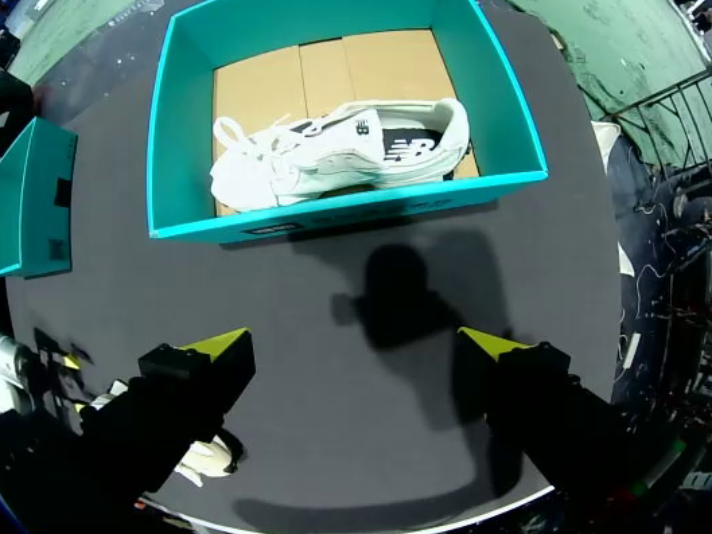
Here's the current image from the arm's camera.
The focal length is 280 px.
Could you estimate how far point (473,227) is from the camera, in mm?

341 millimeters

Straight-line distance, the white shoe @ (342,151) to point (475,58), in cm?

21 centimeters

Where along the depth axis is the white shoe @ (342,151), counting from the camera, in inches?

9 inches

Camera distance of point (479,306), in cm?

35 centimeters

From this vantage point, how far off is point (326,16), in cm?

28 centimeters

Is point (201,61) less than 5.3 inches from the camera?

no

